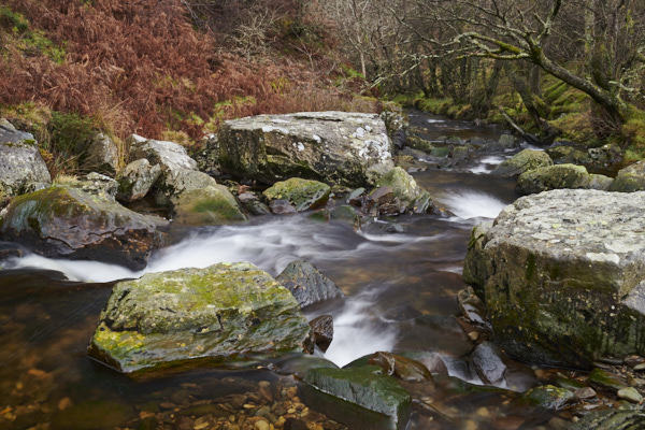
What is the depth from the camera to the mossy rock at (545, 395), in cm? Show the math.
Opposite edges: (526, 391), (569, 402)
Physical size across the view ≈ 30.8 cm
Size in pixels = sqrt((569 - 526)^2 + (402 - 391)^2) = 44 px
Focal length ≈ 420 px
Distance from the camera = focal length * physical size / size in pixels = 420 * 30.8 / 44 = 294.0 cm
